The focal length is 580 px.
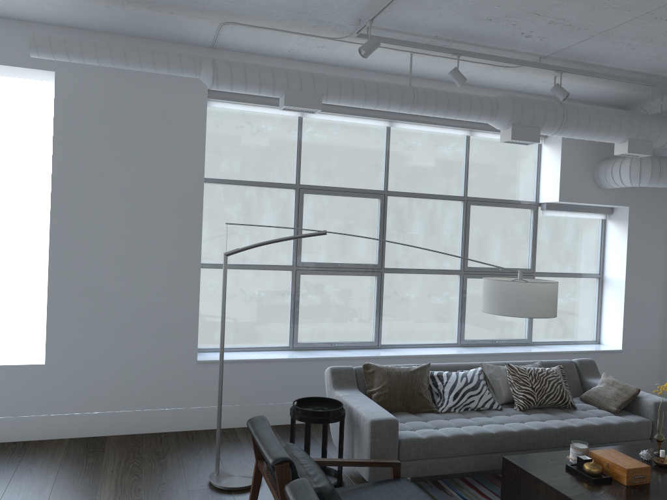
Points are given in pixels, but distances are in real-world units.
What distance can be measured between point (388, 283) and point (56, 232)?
18.5 metres

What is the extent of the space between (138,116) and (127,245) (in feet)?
3.46

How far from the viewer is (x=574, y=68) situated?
4.97 metres

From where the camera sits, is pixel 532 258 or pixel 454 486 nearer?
pixel 454 486

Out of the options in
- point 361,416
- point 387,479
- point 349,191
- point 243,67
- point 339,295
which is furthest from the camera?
point 339,295

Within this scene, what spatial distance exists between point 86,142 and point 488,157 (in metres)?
23.6

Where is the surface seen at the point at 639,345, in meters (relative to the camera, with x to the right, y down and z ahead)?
(3.40, 1.06, 6.42)

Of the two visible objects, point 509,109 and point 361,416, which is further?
point 509,109

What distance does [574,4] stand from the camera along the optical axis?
369 centimetres

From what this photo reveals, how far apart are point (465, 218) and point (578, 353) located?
1.88 metres

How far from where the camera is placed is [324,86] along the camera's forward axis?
4.43 meters

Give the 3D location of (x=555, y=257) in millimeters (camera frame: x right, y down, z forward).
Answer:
(10421, 351, 27061)

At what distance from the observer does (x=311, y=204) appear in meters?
20.8

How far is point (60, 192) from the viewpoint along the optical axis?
4514 mm

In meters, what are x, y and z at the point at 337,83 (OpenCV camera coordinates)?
(0.03, -1.29, 4.47)

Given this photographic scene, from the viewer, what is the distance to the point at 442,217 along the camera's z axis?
24634mm

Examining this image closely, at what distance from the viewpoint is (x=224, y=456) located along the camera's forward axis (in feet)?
14.2

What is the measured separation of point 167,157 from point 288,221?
607 inches

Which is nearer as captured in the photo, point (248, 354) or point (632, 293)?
point (248, 354)

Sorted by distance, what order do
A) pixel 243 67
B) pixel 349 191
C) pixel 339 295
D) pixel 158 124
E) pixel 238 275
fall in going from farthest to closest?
pixel 339 295 > pixel 238 275 > pixel 349 191 > pixel 158 124 > pixel 243 67

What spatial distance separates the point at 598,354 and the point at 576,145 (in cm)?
225

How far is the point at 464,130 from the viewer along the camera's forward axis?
5.98m

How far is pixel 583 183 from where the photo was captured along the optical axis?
20.0 ft
